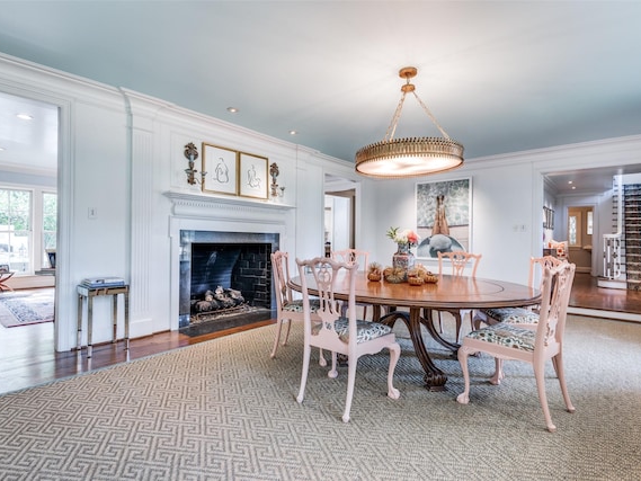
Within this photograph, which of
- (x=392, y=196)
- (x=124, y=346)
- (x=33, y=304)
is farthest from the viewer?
(x=392, y=196)

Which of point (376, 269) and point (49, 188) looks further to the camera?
point (49, 188)

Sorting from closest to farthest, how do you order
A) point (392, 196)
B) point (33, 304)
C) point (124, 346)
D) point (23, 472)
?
point (23, 472) < point (124, 346) < point (33, 304) < point (392, 196)

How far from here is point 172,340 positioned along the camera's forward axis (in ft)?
11.1

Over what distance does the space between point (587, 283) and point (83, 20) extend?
10.1 meters

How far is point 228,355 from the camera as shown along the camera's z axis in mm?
3006

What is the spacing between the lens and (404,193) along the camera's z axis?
6.47 metres

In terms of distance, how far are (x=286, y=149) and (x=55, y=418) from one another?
401 centimetres

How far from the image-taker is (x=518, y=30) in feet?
7.45

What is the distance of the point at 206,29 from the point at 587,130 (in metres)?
4.55

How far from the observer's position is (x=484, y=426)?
194cm

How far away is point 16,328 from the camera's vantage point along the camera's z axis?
373 centimetres

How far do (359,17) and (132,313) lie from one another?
3286 mm

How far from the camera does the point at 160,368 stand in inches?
105

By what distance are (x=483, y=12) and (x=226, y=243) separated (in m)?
3.65

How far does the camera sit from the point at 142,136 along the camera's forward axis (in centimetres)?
342

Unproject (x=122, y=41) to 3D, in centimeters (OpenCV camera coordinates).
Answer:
(-144, -144, 242)

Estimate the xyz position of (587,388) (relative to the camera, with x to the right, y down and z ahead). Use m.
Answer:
(1.91, 1.06, 2.46)

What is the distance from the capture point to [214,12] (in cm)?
212

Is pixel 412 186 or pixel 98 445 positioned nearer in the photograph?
pixel 98 445

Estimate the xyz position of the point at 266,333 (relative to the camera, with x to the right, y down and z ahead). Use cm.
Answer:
(-60, 103, 373)

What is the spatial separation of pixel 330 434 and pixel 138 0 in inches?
108

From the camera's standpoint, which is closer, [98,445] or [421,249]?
[98,445]
